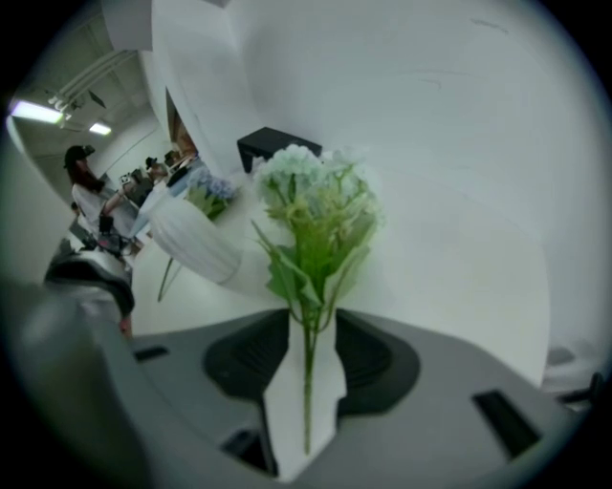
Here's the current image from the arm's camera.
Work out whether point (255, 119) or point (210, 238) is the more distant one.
point (255, 119)

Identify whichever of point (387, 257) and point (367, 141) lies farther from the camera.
point (367, 141)

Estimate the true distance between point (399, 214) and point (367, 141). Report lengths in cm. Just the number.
17.8

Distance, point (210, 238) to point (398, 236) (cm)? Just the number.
22.7

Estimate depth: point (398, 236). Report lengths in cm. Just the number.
17.0

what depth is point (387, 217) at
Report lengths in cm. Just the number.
19.1

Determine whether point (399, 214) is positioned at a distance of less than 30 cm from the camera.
Yes

